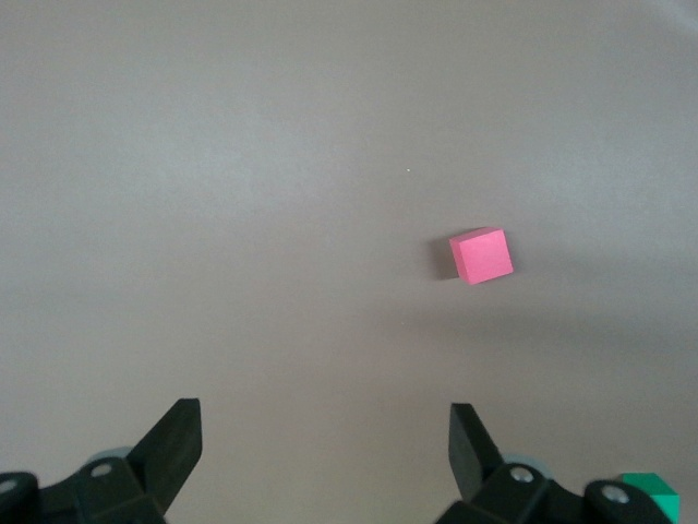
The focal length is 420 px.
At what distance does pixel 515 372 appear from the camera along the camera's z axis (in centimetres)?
63.6

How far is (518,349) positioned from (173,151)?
58.1 centimetres

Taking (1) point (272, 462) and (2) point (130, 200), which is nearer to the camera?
(2) point (130, 200)

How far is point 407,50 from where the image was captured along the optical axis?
1.874ft

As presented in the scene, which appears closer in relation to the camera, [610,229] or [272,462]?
[610,229]

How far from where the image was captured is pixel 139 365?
651 millimetres

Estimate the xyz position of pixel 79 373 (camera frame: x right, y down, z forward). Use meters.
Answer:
(-0.428, 0.168, 0.656)

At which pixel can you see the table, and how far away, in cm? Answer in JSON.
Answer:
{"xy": [324, 431], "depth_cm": 65.9}

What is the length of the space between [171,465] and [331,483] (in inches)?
24.19

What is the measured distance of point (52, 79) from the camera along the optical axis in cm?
59.0

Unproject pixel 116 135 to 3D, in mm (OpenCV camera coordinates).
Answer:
(-338, -187, 599)

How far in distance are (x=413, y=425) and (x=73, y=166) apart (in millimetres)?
636

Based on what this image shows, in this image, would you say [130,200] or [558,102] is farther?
[130,200]

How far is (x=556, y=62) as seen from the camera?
0.568m

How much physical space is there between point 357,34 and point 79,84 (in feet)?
1.301

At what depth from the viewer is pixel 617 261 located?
60.6 cm

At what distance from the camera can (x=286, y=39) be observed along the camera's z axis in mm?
574

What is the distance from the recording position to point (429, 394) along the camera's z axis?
0.645 meters
